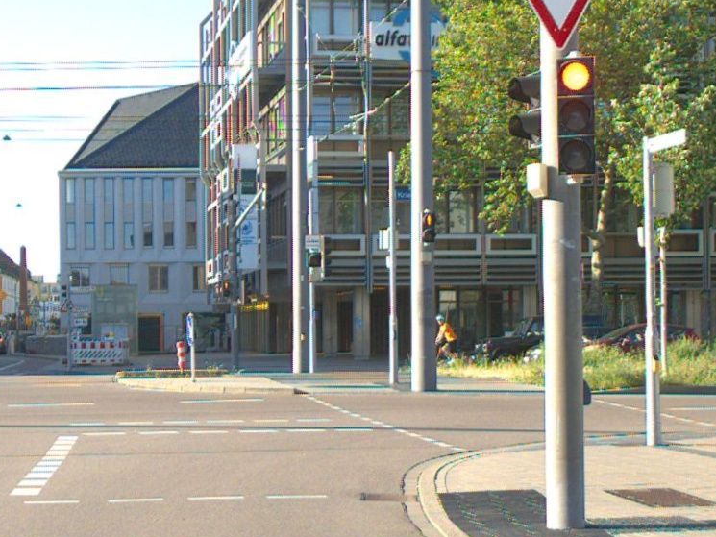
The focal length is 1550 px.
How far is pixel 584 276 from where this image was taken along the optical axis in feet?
224

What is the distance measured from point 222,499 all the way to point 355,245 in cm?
5417

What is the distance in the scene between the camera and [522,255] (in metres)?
68.6

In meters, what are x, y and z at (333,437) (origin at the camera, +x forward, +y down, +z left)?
(19.60, 2.04, 0.31)

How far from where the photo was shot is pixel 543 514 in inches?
477

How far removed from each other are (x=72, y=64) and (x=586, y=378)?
1281 cm

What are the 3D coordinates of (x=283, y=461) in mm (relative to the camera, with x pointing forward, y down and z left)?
(16286, 1941, 782)

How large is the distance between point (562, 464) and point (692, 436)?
457cm

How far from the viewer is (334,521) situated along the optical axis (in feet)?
38.5

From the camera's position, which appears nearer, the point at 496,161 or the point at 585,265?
the point at 496,161

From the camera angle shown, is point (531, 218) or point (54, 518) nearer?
point (54, 518)

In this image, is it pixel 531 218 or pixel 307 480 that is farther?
pixel 531 218

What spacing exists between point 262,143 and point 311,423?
45484 mm

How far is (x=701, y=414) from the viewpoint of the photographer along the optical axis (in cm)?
2473

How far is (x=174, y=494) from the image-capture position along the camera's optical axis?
1341cm

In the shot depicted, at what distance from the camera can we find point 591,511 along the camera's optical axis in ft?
38.3

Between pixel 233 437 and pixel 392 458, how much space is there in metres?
3.26

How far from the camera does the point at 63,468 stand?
15481 millimetres

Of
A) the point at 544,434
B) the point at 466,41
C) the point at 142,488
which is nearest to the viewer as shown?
the point at 142,488

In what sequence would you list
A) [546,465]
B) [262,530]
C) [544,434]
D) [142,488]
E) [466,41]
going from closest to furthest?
[262,530] < [142,488] < [546,465] < [544,434] < [466,41]

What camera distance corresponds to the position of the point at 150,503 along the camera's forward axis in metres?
12.7

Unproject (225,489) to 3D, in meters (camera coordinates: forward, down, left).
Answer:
(13.65, 1.87, 1.18)

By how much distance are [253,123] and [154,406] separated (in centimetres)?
4247
